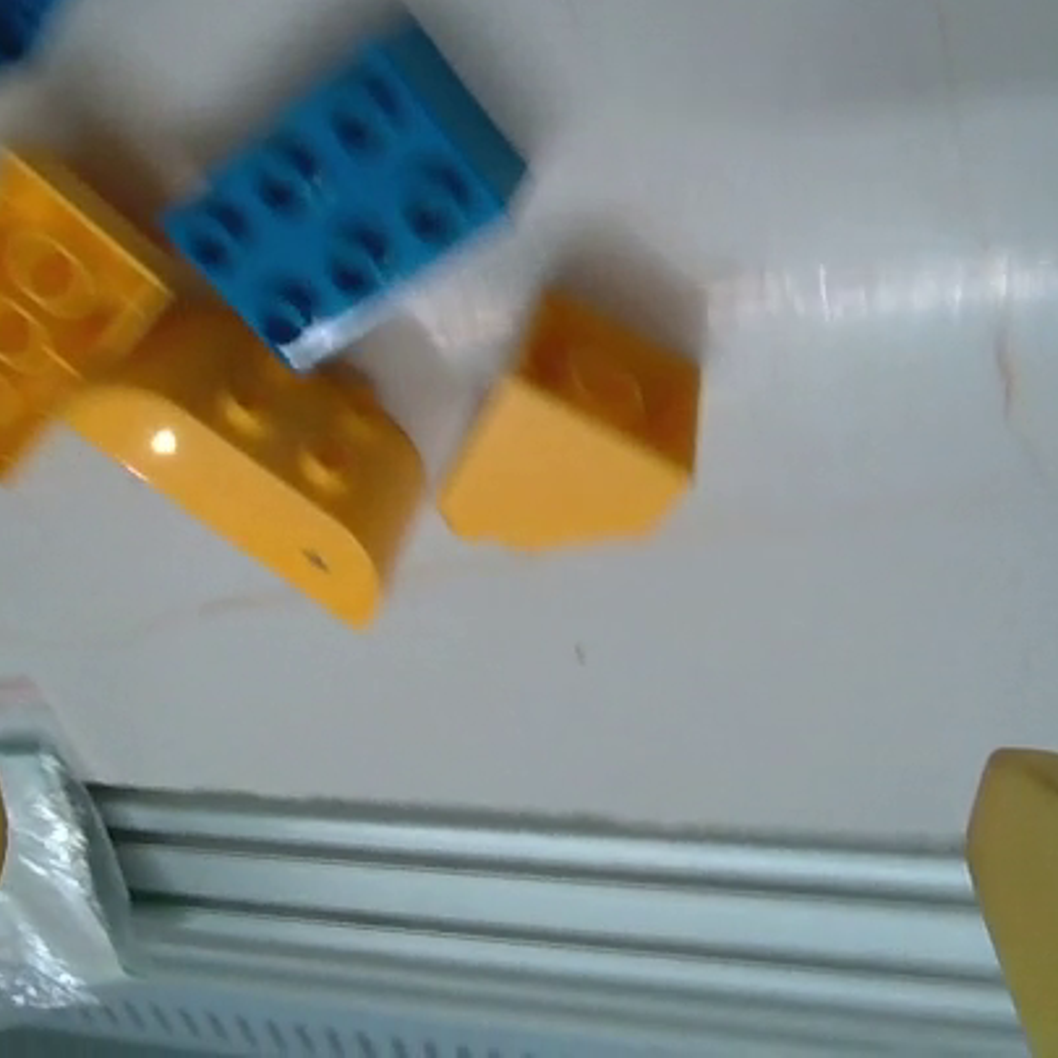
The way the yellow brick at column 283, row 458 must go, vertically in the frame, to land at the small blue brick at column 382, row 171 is up.
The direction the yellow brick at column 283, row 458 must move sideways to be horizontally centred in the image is right.
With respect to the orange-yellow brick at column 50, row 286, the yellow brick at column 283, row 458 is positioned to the right in the frame.
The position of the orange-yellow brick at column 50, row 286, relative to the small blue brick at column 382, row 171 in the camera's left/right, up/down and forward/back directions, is 0.057 meters to the left, 0.013 meters down and 0.022 meters forward.
